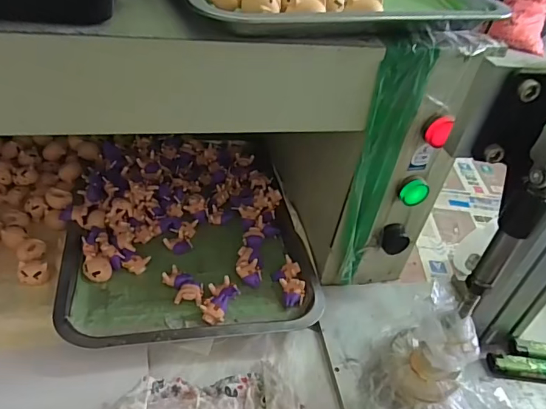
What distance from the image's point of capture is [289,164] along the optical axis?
0.622 meters

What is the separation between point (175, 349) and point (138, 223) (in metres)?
0.162

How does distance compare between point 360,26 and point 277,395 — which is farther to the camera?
point 277,395

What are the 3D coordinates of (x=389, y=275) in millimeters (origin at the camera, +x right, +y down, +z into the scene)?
(136, 84, 531)

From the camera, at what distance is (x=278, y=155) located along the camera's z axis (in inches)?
25.37

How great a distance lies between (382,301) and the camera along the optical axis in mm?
498

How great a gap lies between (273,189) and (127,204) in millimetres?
182

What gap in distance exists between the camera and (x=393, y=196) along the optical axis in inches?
17.34

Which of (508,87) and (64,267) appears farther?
(64,267)

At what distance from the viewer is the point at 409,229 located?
1.567 ft

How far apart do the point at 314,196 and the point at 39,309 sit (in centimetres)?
32.9

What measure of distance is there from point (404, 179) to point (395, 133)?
0.064 metres

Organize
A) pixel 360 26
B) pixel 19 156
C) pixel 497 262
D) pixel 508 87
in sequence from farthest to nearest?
1. pixel 19 156
2. pixel 360 26
3. pixel 497 262
4. pixel 508 87

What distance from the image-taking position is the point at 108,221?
497mm

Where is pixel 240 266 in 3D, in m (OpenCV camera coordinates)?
(-0.036, 0.068, 0.483)

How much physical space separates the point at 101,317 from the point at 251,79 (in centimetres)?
39.1

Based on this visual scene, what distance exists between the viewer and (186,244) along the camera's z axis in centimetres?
51.0

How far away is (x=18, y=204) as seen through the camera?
0.513 m

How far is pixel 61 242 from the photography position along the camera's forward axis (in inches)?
18.59

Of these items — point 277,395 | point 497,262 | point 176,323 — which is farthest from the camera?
point 176,323

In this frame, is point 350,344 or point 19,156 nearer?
point 350,344

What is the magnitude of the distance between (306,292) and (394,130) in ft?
0.633

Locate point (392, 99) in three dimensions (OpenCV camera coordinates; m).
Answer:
(0.095, -0.084, 0.362)
